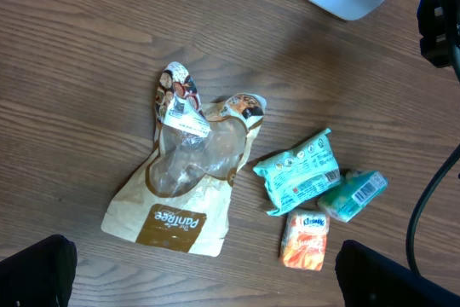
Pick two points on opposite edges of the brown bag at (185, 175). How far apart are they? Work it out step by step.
Physical size: about 18.6 cm
Edges: (157, 245), (215, 103)
Size in pixels = sqrt((215 - 157)^2 + (245 - 103)^2) = 153 px
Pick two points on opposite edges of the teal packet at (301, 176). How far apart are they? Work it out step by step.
Physical size: about 6.9 cm
Edges: (288, 150), (312, 197)
Size in pixels = sqrt((312 - 288)^2 + (197 - 150)^2) = 53 px
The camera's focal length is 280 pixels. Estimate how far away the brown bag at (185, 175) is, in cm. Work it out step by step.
Depth = focal length * physical size / size in pixels = 280 * 18.6 / 153 = 34.0 cm
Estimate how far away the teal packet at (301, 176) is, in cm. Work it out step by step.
Depth = focal length * physical size / size in pixels = 280 * 6.9 / 53 = 36.5 cm
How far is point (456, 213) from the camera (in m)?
0.43
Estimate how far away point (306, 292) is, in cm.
39.7
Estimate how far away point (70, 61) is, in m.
0.32
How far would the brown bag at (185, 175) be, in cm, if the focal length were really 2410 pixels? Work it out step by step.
Depth = focal length * physical size / size in pixels = 2410 * 18.6 / 153 = 293.0 cm
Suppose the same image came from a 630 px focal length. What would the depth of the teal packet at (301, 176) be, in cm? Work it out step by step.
Depth = focal length * physical size / size in pixels = 630 * 6.9 / 53 = 82.0 cm
